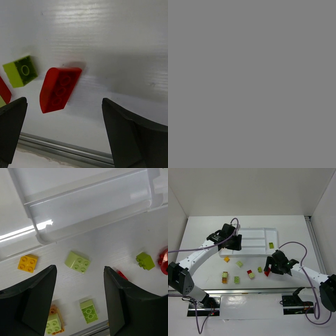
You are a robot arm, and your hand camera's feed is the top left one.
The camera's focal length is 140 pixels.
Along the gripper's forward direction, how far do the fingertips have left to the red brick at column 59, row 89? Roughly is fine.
12 mm.
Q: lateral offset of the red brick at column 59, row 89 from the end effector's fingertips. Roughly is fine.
Left: 5 mm.
